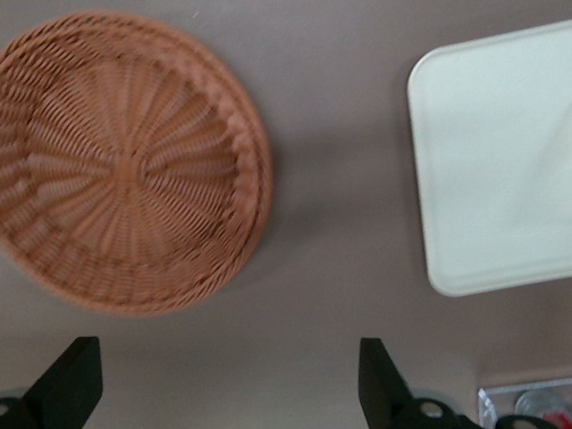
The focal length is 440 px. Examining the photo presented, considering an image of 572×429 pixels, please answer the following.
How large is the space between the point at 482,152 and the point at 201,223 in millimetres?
300

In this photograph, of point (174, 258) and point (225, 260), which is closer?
point (225, 260)

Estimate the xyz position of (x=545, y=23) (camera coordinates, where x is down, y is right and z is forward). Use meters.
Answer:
(-0.180, 0.243, 0.417)

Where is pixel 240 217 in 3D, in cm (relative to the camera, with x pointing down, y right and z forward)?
(0.3, -4.6, 43.9)

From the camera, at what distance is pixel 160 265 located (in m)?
0.47

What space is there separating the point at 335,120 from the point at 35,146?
306mm

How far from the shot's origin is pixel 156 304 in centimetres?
45.1

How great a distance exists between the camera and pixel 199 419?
569 mm

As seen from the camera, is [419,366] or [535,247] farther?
[419,366]

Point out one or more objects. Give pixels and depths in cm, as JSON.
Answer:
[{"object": "round reddish-brown wicker basket", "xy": [115, 159], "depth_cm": 43.9}]

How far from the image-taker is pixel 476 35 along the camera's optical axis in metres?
0.42

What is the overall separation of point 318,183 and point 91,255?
25.9 cm

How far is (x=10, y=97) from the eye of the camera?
0.40 meters

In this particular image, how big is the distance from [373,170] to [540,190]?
0.18 meters

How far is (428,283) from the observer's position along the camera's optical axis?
0.51 metres

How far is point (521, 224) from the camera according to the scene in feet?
1.59

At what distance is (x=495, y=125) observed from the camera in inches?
17.63

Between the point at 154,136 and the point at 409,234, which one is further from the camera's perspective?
the point at 409,234
